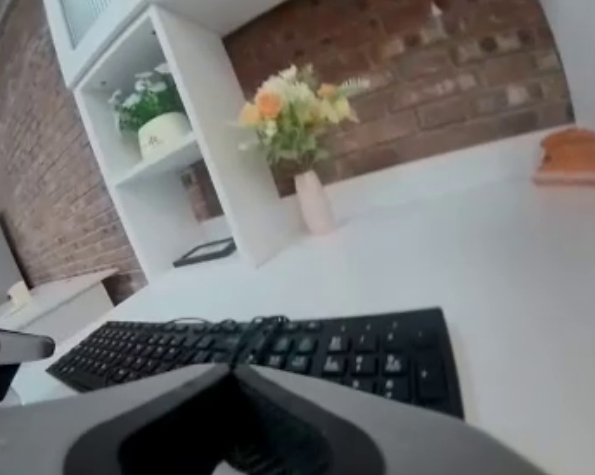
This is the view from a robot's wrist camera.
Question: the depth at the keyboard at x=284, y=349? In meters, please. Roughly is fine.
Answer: 0.19 meters.

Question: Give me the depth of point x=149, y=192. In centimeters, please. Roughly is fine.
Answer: 56 centimeters.

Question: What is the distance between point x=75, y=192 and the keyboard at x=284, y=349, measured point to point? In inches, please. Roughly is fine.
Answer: 53 inches.

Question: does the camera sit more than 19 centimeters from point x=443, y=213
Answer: Yep.

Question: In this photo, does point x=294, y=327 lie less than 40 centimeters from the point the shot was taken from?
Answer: Yep.

